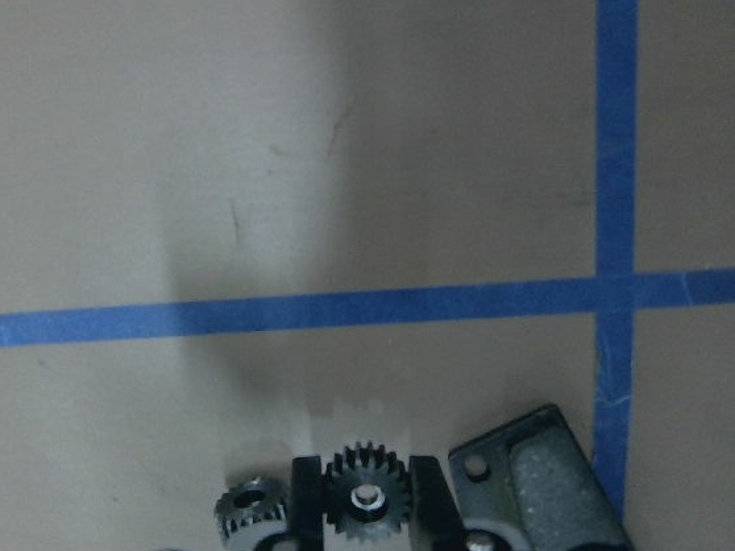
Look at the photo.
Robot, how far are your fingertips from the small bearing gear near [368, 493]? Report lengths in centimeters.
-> 1.1 cm
